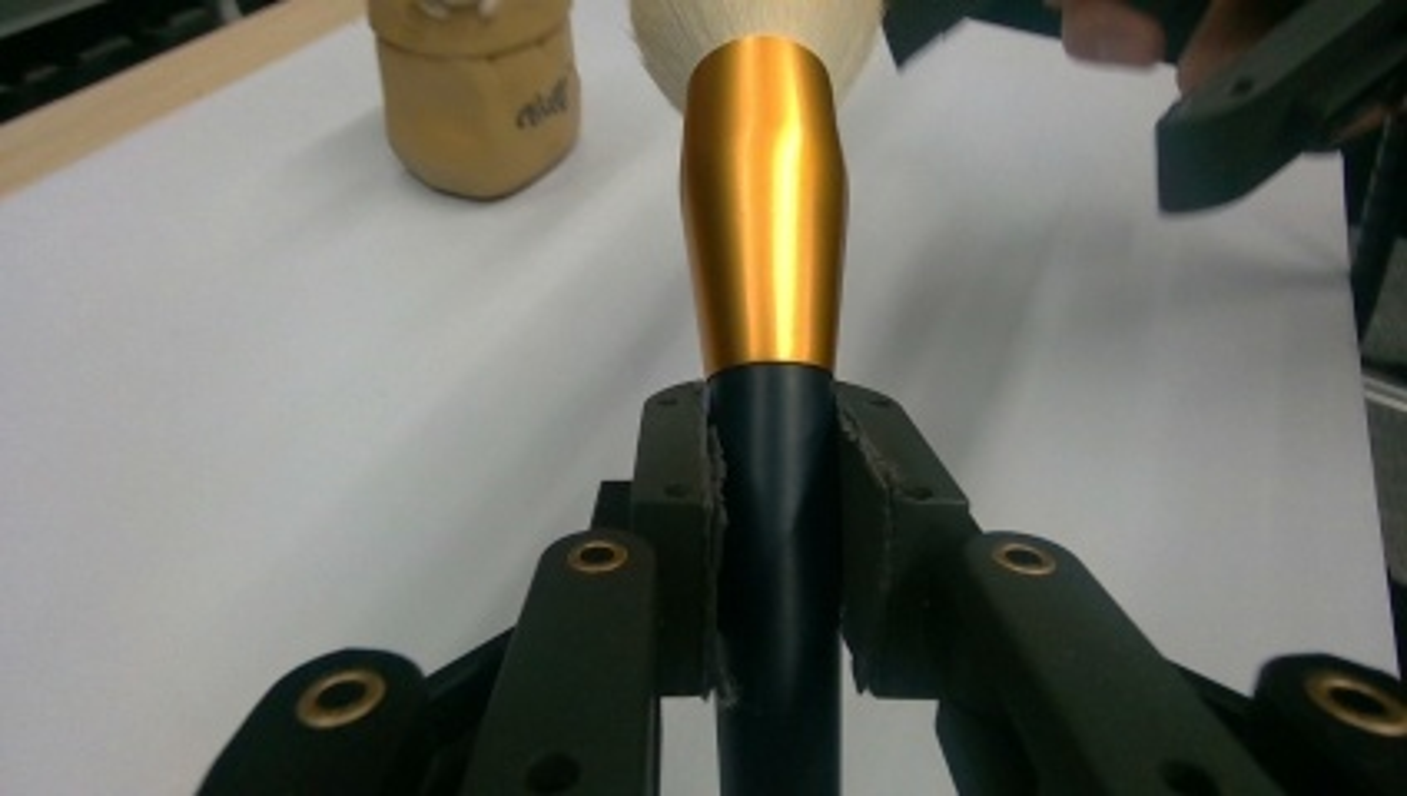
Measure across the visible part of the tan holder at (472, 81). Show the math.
True size ≈ 7.5 cm
Edge pixels: (386, 101), (579, 101)
Size in pixels = 579 - 386 = 193 px
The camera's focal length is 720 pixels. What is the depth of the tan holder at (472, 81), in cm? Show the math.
Depth = focal length · true size / size in pixels = 720 · 7.5 / 193 = 28.0 cm
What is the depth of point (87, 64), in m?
1.47
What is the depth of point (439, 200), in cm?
30.0
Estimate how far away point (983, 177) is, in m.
0.33
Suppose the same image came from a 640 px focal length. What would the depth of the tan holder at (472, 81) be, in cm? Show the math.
Depth = focal length · true size / size in pixels = 640 · 7.5 / 193 = 24.9 cm
